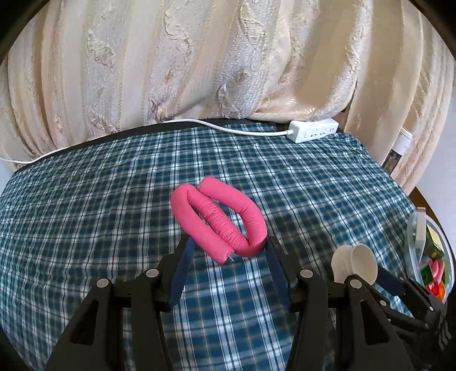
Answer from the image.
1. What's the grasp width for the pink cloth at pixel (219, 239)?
2.0 inches.
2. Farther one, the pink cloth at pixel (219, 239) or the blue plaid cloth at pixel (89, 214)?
The blue plaid cloth.
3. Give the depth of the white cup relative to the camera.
5.3 inches.
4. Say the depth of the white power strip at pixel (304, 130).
13.6 inches.
